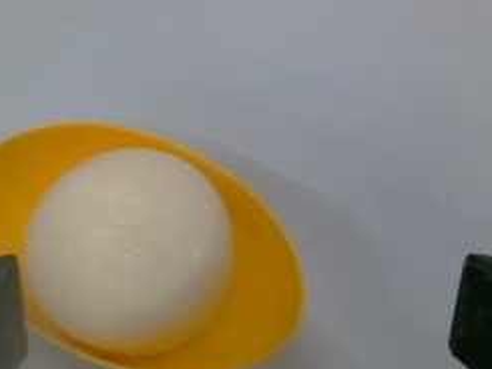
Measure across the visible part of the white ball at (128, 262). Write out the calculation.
Actual span ≈ 6.7 cm
Endpoints: (128, 149), (128, 353)
Span in the image = 353 - 149 = 204 px
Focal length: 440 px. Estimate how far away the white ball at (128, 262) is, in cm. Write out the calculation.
Depth = focal length · actual span / span in the image = 440 · 6.7 / 204 = 14.5 cm
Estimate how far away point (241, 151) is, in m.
0.21
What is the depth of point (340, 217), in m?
0.19
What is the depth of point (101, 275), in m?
0.13
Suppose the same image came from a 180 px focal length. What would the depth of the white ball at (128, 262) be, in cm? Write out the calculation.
Depth = focal length · actual span / span in the image = 180 · 6.7 / 204 = 5.9 cm
